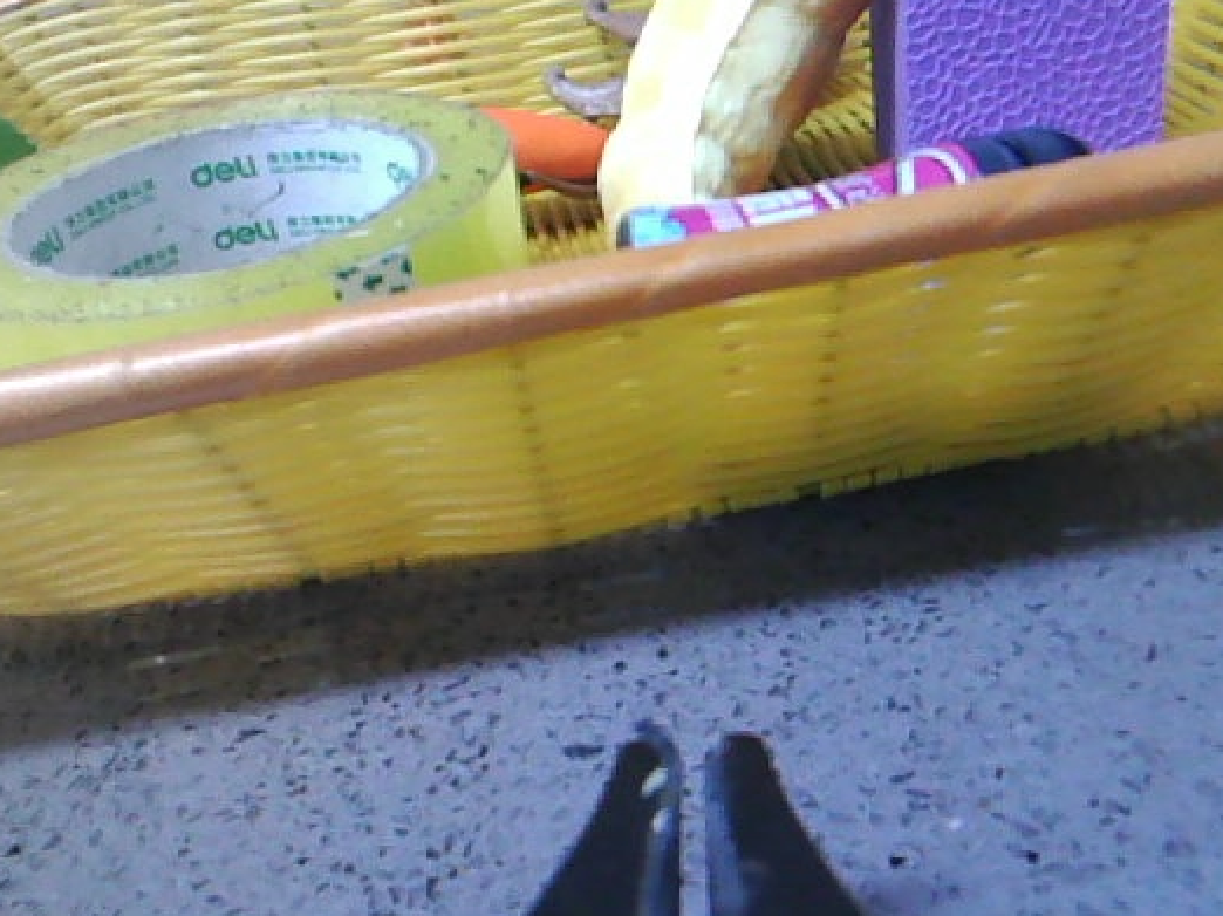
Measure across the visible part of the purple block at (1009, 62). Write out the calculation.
Actual size ≈ 6.4 cm
Endpoints: (893, 62), (1167, 62)
Size in the image = 1167 - 893 = 274 px
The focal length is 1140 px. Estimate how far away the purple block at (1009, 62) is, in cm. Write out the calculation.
Distance from the camera = focal length × actual size / size in the image = 1140 × 6.4 / 274 = 26.6 cm
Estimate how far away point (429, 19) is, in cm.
37.3
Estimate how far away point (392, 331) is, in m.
0.141
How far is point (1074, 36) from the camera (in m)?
0.267
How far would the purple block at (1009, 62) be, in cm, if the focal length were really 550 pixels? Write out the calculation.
Distance from the camera = focal length × actual size / size in the image = 550 × 6.4 / 274 = 12.8 cm
